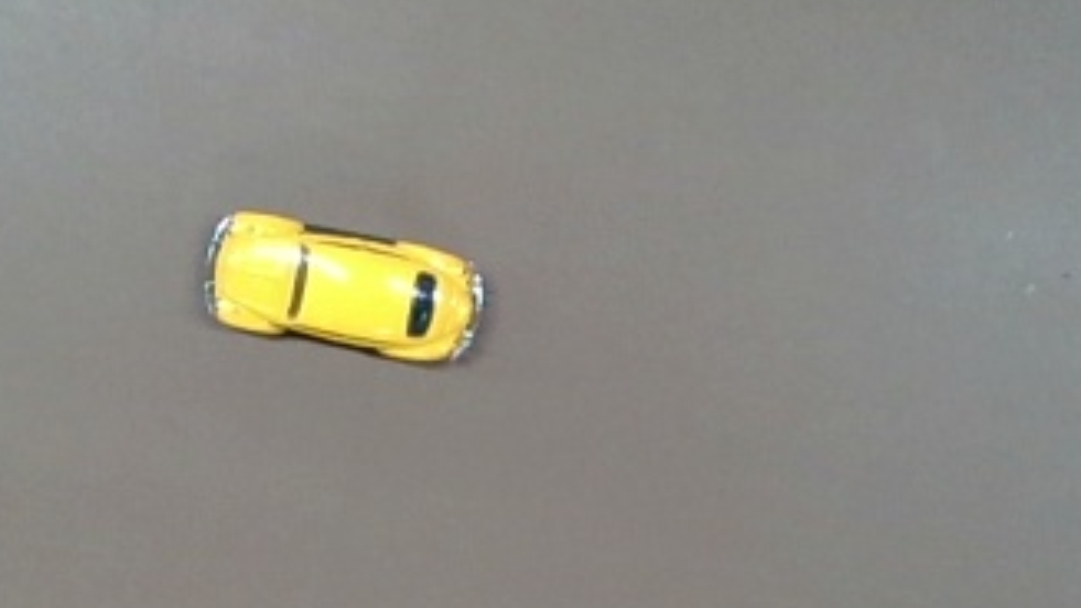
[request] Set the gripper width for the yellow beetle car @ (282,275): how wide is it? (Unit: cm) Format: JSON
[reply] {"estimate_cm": 4.5}
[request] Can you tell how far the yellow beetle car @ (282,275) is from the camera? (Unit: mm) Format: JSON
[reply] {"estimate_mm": 509}
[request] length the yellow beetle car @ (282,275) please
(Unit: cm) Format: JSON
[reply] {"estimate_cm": 11.4}
